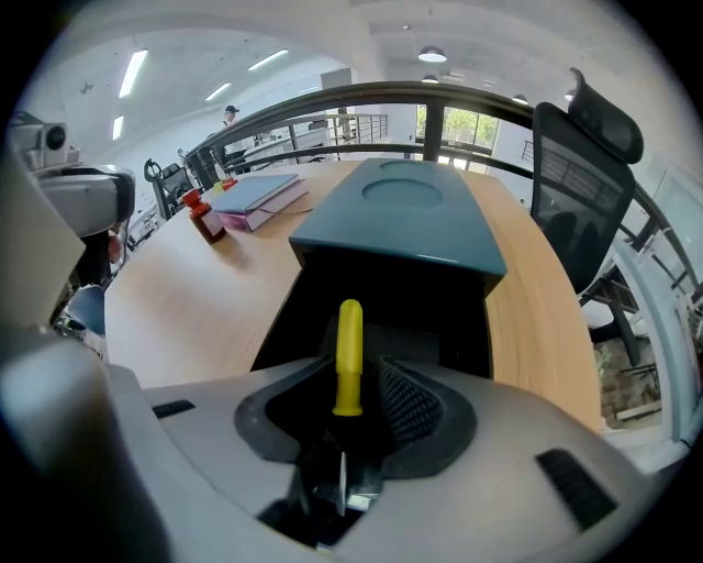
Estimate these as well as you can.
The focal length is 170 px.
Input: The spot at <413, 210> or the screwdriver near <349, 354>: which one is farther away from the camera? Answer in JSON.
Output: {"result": "spot at <413, 210>"}
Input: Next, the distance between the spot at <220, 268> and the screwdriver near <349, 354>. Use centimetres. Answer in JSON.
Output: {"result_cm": 23.4}
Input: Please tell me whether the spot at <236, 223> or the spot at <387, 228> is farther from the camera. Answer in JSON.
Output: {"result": "spot at <236, 223>"}
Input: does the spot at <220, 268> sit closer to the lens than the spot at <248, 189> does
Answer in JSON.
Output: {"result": true}
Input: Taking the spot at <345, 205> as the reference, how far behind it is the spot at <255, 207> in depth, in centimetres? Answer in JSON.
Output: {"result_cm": 10.4}
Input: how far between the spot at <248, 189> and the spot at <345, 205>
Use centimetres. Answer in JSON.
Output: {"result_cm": 29.6}
